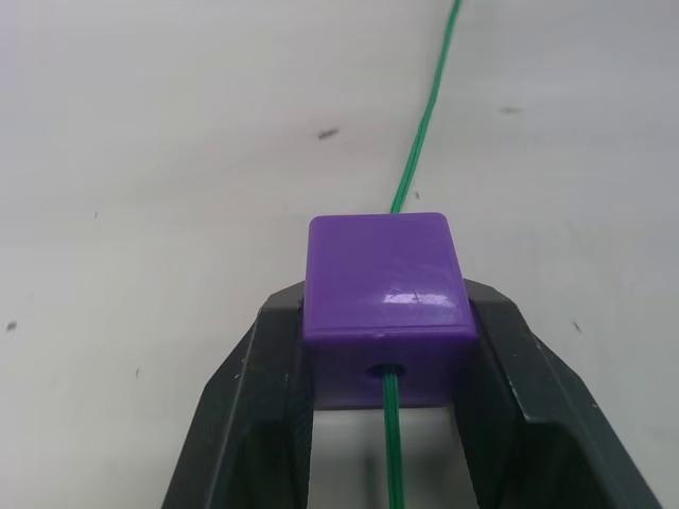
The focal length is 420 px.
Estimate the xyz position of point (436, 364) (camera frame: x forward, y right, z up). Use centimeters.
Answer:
(7.7, 1.8, -2.0)

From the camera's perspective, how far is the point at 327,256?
8.4 cm

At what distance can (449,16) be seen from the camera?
18.5 cm

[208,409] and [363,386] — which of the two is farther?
[363,386]

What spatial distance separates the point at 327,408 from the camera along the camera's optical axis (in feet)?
0.30

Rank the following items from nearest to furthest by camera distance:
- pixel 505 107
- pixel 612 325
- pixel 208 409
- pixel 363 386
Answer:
1. pixel 208 409
2. pixel 363 386
3. pixel 612 325
4. pixel 505 107

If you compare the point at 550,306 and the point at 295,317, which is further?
the point at 550,306

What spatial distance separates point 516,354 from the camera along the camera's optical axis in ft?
0.21

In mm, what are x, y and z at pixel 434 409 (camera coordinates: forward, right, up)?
(90, 21, -34)

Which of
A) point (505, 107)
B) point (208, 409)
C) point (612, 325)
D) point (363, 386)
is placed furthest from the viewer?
point (505, 107)

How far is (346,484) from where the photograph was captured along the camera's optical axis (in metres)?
0.09

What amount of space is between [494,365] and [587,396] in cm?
1.4

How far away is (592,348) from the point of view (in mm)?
103

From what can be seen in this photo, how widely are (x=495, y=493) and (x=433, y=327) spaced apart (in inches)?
1.06

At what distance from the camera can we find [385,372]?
80 millimetres

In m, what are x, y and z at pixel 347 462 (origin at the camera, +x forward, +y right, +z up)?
(0.087, 0.002, -0.044)

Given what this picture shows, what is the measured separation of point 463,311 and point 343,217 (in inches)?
1.29

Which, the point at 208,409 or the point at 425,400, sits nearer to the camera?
the point at 208,409

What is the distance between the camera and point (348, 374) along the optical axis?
0.264 ft

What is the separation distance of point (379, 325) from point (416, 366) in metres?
0.01

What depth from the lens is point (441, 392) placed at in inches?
3.31
